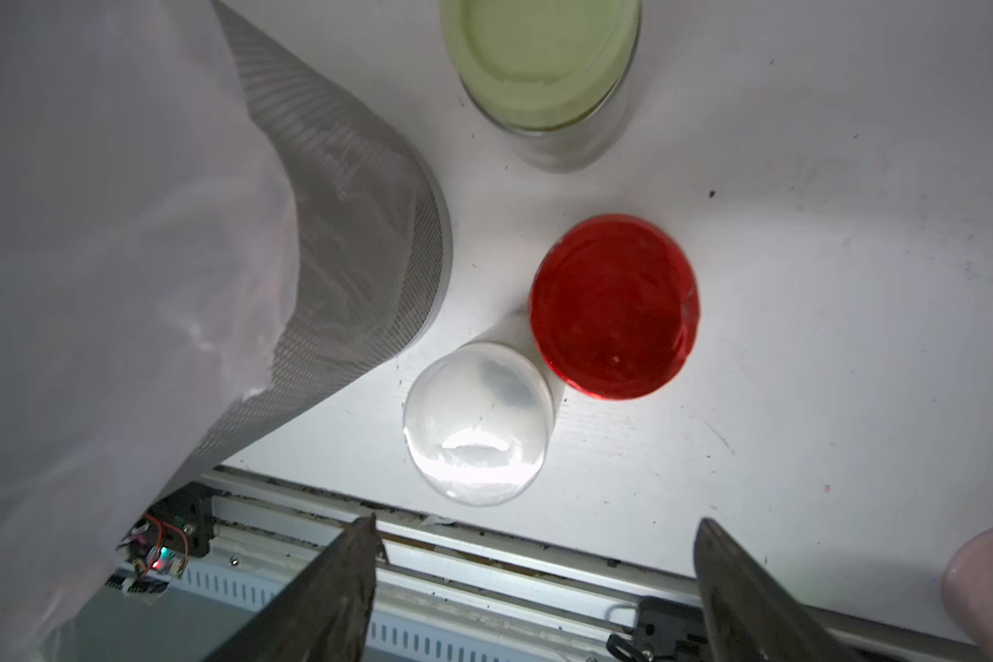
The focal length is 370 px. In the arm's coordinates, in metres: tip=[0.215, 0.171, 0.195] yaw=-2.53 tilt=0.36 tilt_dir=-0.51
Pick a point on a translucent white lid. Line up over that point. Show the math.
Translucent white lid: pixel (480, 415)
Where the gripper would land: (576, 365)
Offset right in the image ≈ -0.031 m
Offset up in the image ≈ 0.010 m, after correcting for the viewing angle (in raw pixels, the point is below the landing spot)
Image right, in the arm's axes = (cos(yaw), sin(yaw)) = (cos(-2.53), sin(-2.53)) = (-0.819, -0.574)
Image up, in the arm's axes = (-sin(yaw), cos(yaw)) = (0.574, -0.819)
Move = offset right × image right + offset up × image up = -0.031 × (-0.819, -0.574) + 0.010 × (0.574, -0.819) = (0.031, 0.010) m
New position = tip + move = (0.215, 0.171) + (0.031, 0.010) = (0.246, 0.181) m
Length of the move = √(0.031² + 0.010²) = 0.033 m
Lined up already (within 0.02 m)? 0.033 ≥ 0.02, so no
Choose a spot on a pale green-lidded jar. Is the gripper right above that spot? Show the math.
Pale green-lidded jar: pixel (542, 56)
Where the gripper would land: (576, 365)
Offset right in the image ≈ -0.010 m
Offset up in the image ≈ 0.145 m
Image right, in the arm's axes = (cos(yaw), sin(yaw)) = (cos(-2.53), sin(-2.53)) = (-0.819, -0.574)
Image up, in the arm's axes = (-sin(yaw), cos(yaw)) = (0.574, -0.819)
Move = offset right × image right + offset up × image up = -0.010 × (-0.819, -0.574) + 0.145 × (0.574, -0.819) = (0.091, -0.113) m
New position = tip + move = (0.215, 0.171) + (0.091, -0.113) = (0.306, 0.058) m
Length of the move = √(0.091² + (-0.113)²) = 0.145 m
Lined up (within 0.02 m)? 0.145 ≥ 0.02, so no
